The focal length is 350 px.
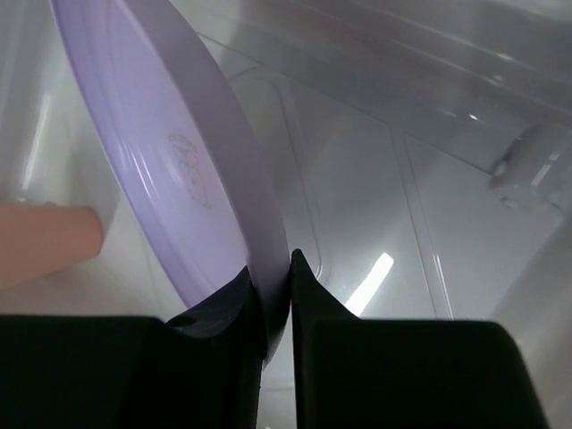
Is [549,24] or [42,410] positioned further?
[549,24]

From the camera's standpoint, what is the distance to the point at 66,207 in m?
0.363

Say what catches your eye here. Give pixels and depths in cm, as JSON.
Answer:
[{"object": "plate", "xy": [170, 152], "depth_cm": 19.2}, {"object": "coral cup", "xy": [45, 241], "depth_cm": 32.4}]

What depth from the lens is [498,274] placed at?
0.227 metres

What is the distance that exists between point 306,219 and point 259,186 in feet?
0.599

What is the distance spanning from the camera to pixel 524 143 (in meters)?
0.213

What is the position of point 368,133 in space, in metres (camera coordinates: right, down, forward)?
(0.054, -0.057, 0.255)

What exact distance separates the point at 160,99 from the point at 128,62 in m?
0.023

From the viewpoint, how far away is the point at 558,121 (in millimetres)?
206

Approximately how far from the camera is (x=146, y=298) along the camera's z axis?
1.197 ft

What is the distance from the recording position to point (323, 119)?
26.8 cm

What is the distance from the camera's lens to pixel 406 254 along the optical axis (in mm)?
251

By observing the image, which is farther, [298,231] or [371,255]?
[298,231]

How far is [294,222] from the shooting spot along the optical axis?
0.286 metres

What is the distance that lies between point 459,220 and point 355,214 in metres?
0.072

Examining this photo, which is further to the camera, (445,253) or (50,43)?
(50,43)

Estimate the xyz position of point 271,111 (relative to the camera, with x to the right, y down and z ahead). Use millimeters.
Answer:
(-18, -82, 286)

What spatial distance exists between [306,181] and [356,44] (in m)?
0.106
